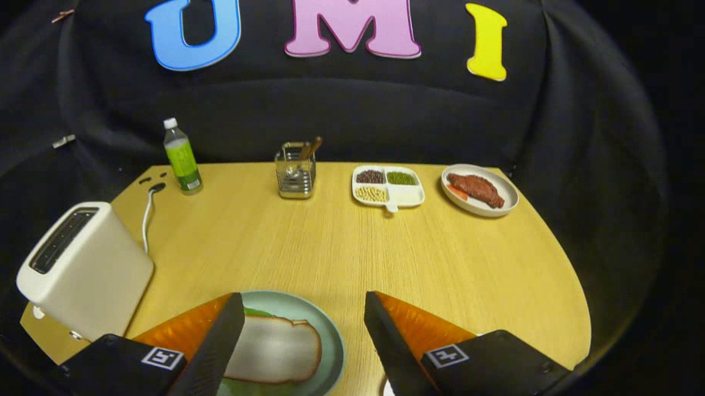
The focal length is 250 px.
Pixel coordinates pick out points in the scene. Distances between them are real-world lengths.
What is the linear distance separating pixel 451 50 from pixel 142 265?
0.87 meters

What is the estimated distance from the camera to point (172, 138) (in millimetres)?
447

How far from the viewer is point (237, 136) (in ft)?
2.12

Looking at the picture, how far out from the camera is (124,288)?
22.1cm

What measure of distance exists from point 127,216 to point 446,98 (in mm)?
918

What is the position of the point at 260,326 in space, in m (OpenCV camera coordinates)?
(-0.102, 0.176, 0.244)

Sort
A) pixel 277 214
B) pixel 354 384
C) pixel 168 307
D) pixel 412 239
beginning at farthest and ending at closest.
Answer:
1. pixel 277 214
2. pixel 412 239
3. pixel 168 307
4. pixel 354 384

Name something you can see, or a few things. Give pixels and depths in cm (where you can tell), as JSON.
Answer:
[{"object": "white toaster", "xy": [85, 268]}, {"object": "metal utensil holder", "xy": [295, 172], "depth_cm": 49.7}, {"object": "pale green plate", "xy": [335, 342], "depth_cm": 25.0}, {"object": "green-labelled bottle", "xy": [182, 158], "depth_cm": 47.6}]

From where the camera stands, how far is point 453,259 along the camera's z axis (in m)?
0.39

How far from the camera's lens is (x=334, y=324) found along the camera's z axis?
26.3 cm

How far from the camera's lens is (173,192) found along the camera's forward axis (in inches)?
20.96

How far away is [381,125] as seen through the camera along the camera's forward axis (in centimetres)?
66.1

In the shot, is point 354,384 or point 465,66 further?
point 465,66

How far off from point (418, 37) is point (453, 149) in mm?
394

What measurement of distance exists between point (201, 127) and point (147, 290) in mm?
550

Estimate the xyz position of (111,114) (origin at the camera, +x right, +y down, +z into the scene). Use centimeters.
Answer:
(-81.4, -34.7, 51.1)

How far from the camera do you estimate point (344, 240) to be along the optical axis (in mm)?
427

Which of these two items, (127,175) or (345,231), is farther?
(127,175)
